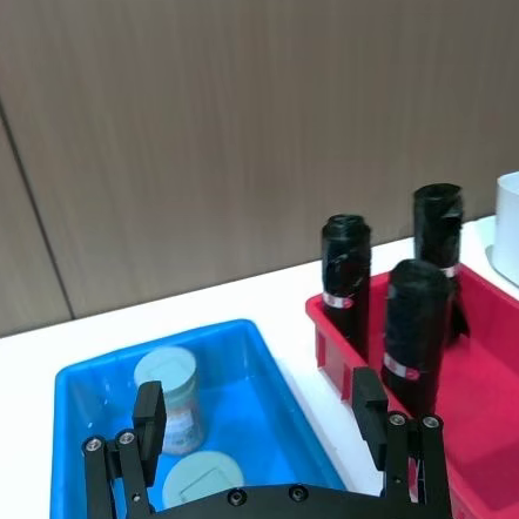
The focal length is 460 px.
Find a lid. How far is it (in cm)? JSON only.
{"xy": [202, 473], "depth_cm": 27.6}
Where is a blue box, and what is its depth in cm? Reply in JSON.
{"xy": [254, 419], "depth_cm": 40.5}
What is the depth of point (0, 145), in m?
0.45
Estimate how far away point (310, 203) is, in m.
0.59
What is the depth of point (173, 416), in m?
0.35
